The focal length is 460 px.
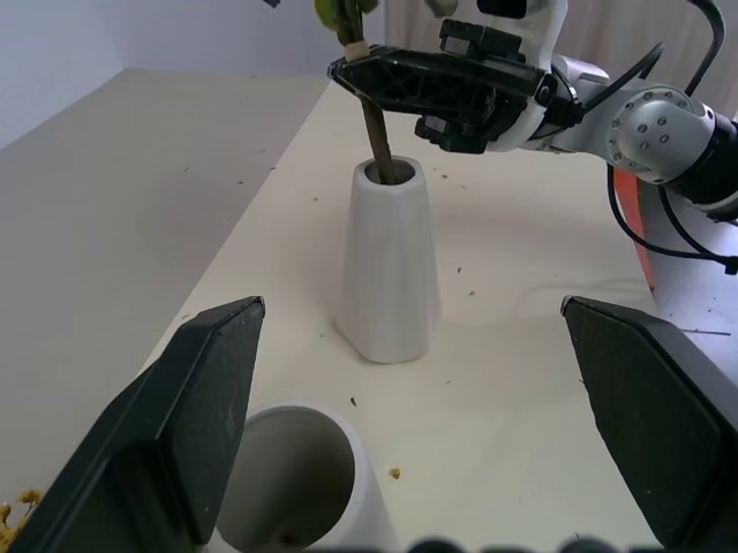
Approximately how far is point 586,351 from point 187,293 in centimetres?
36.6

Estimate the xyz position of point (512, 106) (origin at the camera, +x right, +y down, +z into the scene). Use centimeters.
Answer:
(7.6, -9.2, 23.9)

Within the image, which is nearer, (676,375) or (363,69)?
(676,375)

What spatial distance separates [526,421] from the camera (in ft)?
0.979

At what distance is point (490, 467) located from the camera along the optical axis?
278 mm

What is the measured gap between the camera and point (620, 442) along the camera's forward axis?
81mm

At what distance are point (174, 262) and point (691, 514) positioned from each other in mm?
434

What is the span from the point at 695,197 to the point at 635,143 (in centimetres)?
7.4

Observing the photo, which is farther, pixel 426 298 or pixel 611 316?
pixel 426 298

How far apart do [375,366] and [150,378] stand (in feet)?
0.901

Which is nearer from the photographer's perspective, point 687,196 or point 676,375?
point 676,375

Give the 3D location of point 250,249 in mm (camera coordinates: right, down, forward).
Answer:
(-114, -29, 436)

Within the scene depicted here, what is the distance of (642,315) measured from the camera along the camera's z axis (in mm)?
82

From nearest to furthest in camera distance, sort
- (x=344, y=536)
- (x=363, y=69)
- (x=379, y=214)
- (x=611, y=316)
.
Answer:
1. (x=611, y=316)
2. (x=344, y=536)
3. (x=363, y=69)
4. (x=379, y=214)

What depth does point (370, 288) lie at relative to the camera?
11.40 inches

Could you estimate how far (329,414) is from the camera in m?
0.162

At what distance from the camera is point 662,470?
0.230 ft

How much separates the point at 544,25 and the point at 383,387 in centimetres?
24.0

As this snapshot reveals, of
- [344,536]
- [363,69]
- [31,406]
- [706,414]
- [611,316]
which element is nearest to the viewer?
[706,414]

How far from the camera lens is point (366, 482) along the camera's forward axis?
0.486ft

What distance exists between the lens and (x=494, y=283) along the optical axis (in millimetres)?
388

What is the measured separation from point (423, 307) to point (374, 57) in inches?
6.38

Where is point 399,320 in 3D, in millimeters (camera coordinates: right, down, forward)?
(20, 28, 304)
